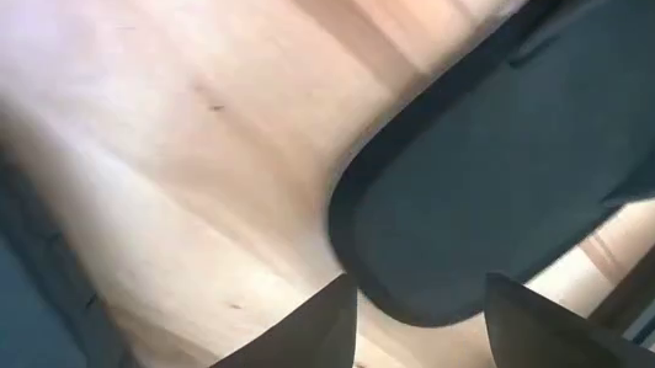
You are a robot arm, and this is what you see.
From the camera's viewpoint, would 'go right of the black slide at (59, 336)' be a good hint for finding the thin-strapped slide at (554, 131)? yes
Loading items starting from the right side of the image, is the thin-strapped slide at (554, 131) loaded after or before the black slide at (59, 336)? before
